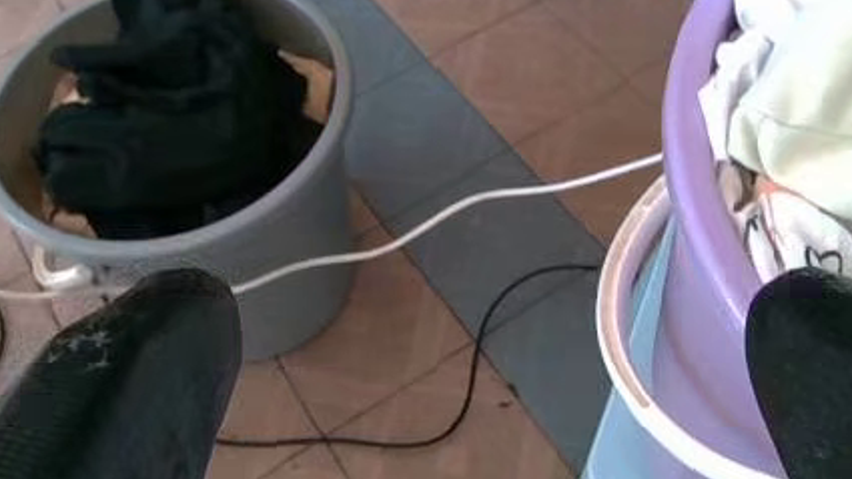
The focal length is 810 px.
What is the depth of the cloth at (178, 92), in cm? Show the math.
True size ≈ 20.9 cm
Edge pixels: (44, 183), (259, 38)
Apparent size = √((259 - 44)² + (183 - 38)²) = 259 px
Distance from the camera = focal length × true size / apparent size = 810 × 20.9 / 259 = 65.4 cm
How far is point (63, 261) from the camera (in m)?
0.663
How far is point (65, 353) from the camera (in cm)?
7.0
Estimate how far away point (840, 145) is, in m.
0.259
